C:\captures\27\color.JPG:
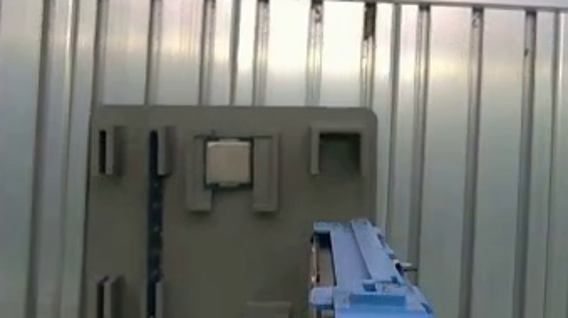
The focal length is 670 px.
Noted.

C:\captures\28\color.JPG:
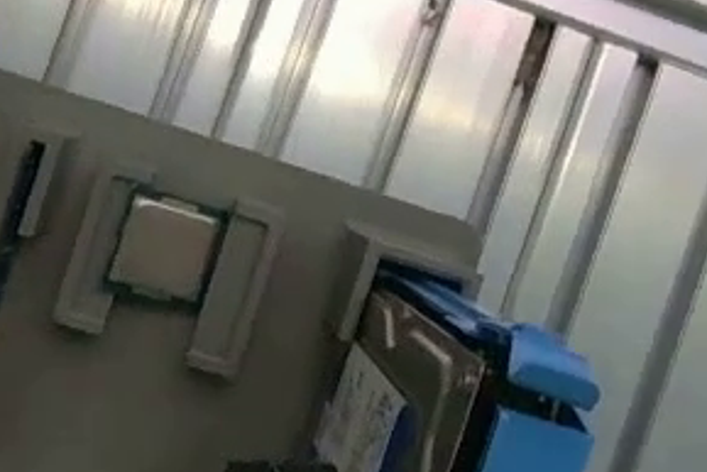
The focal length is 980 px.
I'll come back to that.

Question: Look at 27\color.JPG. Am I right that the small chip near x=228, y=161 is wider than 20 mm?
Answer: yep

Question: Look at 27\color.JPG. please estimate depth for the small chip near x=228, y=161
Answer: 475 mm

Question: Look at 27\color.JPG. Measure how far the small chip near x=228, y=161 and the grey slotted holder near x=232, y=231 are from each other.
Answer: 52 mm

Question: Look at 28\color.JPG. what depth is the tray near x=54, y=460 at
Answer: 335 mm

